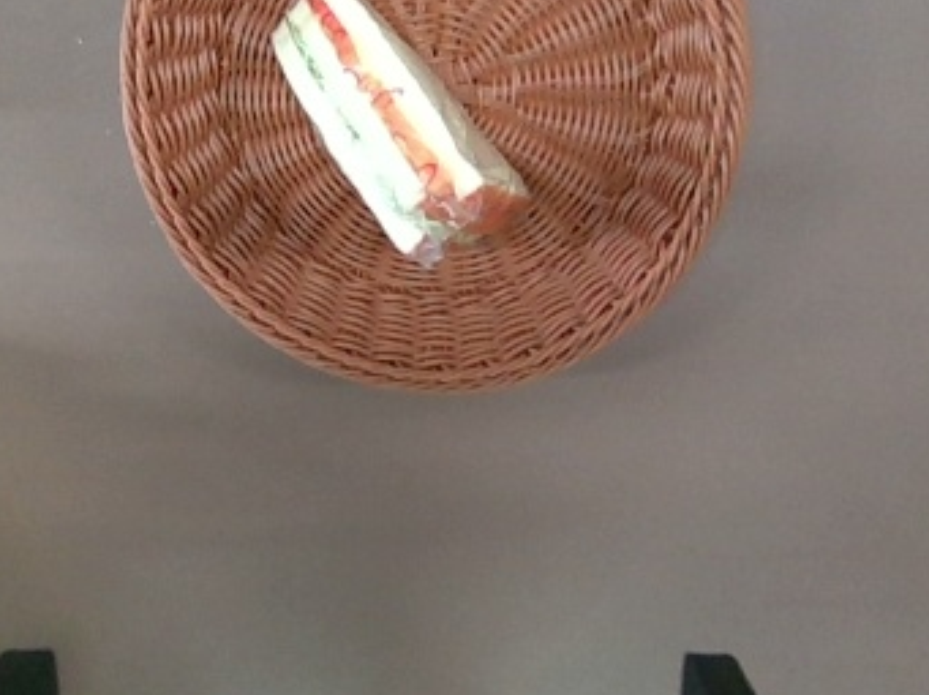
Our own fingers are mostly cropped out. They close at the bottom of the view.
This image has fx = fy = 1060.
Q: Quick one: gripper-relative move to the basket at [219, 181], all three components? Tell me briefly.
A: Should be 107 mm left, 65 mm up and 393 mm forward.
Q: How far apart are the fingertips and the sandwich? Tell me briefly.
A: About 322 mm from the sandwich.
